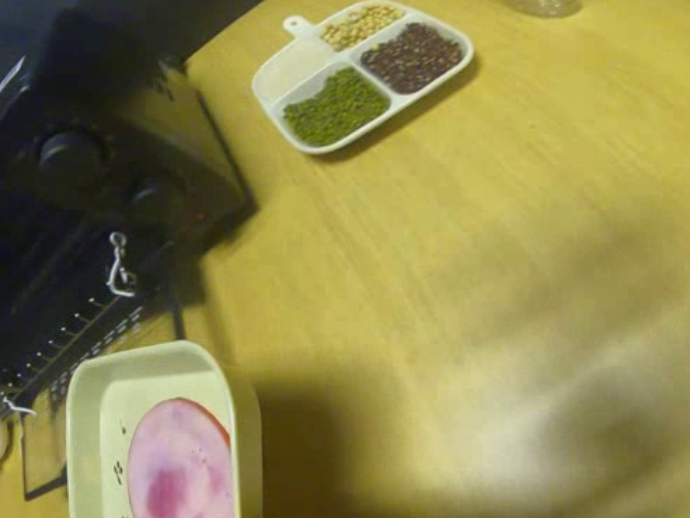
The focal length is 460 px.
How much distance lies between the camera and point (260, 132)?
0.36m

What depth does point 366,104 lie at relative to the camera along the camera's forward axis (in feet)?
0.99

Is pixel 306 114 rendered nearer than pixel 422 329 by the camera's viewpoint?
No

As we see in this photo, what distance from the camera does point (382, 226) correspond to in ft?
0.89

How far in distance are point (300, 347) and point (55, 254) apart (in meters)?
0.19

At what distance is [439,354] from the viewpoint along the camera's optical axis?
22.1cm

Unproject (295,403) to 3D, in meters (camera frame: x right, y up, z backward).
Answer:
(-0.028, -0.096, -0.250)

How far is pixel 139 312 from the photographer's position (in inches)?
13.31

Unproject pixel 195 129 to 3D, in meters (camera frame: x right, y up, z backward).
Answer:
(-0.104, 0.113, -0.311)

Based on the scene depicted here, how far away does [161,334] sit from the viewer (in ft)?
1.06

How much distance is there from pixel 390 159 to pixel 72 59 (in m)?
0.21

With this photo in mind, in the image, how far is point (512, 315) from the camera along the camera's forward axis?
0.696 ft

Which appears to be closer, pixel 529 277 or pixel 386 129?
pixel 529 277

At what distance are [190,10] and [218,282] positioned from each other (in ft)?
1.25

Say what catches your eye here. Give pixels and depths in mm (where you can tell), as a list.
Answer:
- white plate (160, 389)
- oven (52, 228): 255 mm
- wooden table (574, 291): 202 mm

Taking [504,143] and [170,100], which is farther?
[170,100]

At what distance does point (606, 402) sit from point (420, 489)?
0.10 m

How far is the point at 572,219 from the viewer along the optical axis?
0.21 metres
